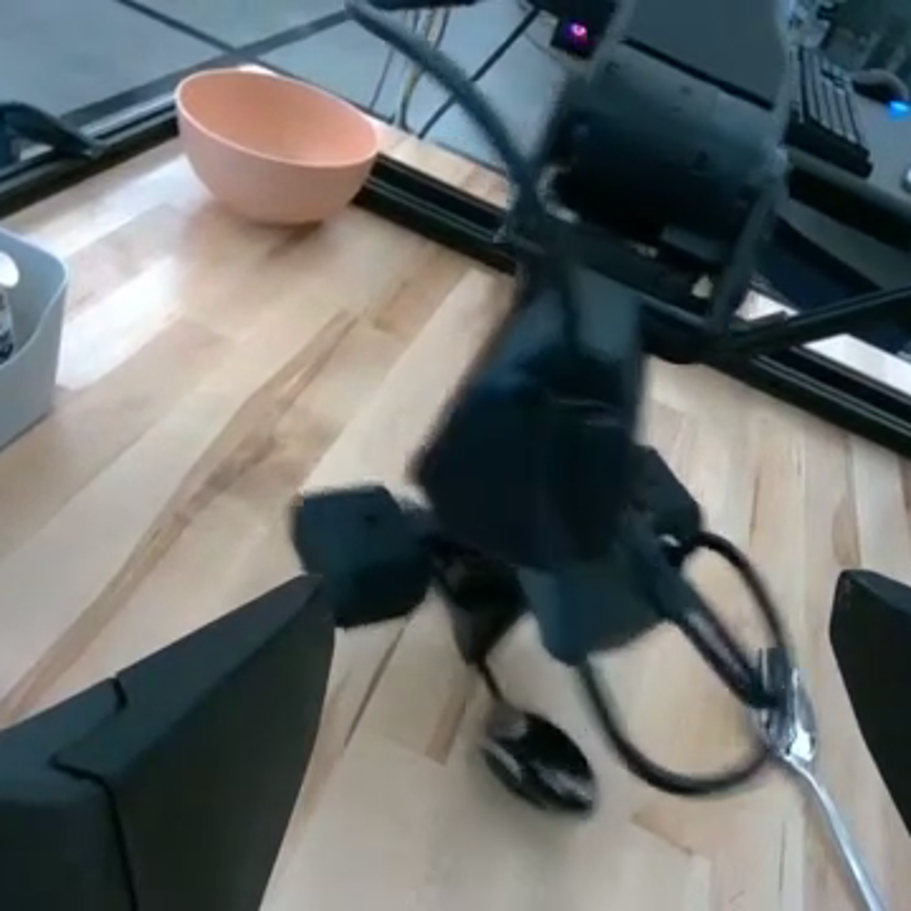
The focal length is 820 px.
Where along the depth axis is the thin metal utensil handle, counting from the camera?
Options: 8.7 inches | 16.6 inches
16.6 inches
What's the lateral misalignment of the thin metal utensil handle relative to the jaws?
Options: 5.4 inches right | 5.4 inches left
5.4 inches right
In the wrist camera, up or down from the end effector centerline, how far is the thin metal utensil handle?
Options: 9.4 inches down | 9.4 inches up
9.4 inches down
